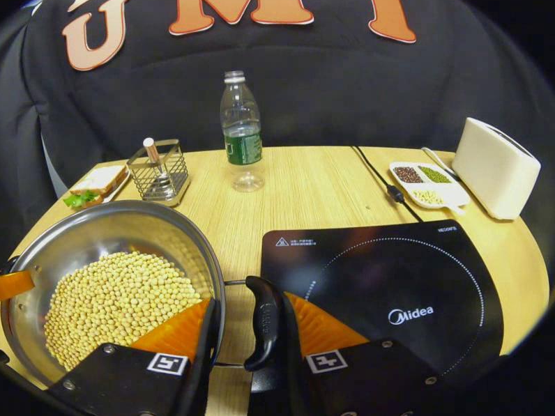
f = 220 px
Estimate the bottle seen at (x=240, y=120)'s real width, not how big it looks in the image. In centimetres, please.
5.7 centimetres.
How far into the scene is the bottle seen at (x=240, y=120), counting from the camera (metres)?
0.316 metres.
